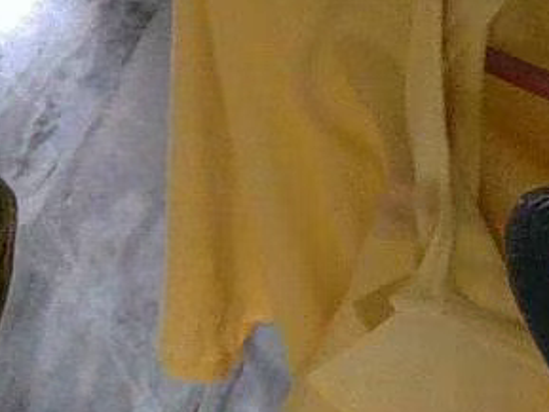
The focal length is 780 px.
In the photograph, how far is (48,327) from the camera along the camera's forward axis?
89.2 cm

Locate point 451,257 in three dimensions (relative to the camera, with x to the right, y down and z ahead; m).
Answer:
(0.054, 0.016, 0.245)

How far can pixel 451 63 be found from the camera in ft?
0.68

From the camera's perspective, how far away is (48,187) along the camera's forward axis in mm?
1024

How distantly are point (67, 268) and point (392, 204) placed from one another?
741 millimetres

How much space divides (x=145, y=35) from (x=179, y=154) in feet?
3.02

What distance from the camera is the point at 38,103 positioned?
3.692ft

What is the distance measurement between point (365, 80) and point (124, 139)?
0.86 m

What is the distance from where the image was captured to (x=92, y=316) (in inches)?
35.46

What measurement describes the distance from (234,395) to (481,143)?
2.151 feet

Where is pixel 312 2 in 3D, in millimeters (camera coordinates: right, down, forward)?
(12, -66, 247)

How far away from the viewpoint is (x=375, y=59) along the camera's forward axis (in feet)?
0.79

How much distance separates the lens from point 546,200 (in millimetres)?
96

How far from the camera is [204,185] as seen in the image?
361mm

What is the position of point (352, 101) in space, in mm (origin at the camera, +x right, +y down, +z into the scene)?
(26, -35, 260)

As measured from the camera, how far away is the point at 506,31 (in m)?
0.20
